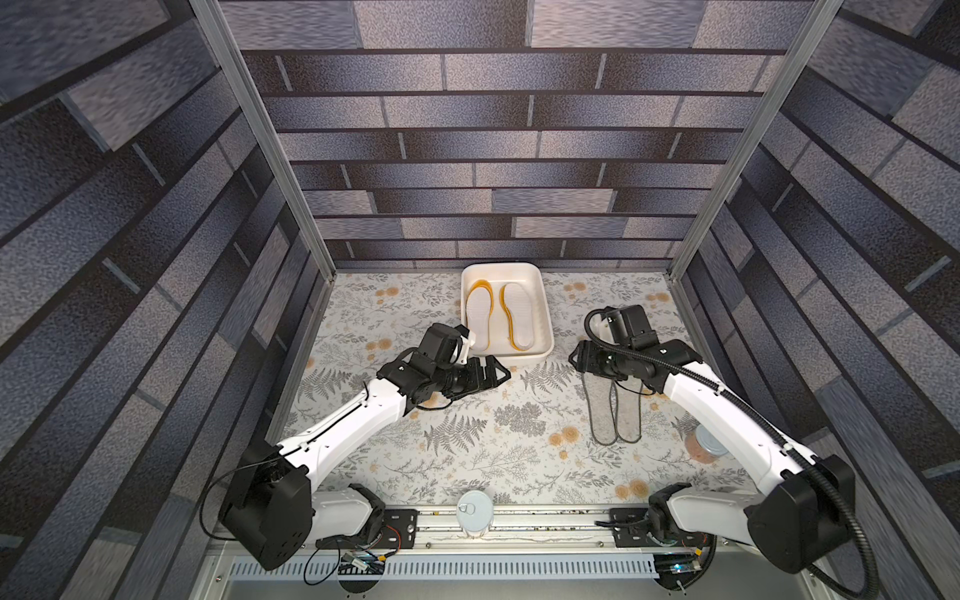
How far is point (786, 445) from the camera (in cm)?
42.7
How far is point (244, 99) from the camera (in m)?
0.81
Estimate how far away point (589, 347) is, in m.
0.73
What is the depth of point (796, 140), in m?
0.79
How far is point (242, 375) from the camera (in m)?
0.83
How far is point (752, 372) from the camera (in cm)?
92.1
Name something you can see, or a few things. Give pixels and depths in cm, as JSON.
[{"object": "aluminium front rail", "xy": [551, 526], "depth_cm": 77.4}]
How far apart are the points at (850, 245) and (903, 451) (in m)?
0.36
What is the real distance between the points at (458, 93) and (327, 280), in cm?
76.5
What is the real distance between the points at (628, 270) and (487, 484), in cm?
83.3
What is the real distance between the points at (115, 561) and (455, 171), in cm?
100.6
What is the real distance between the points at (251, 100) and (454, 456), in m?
0.94
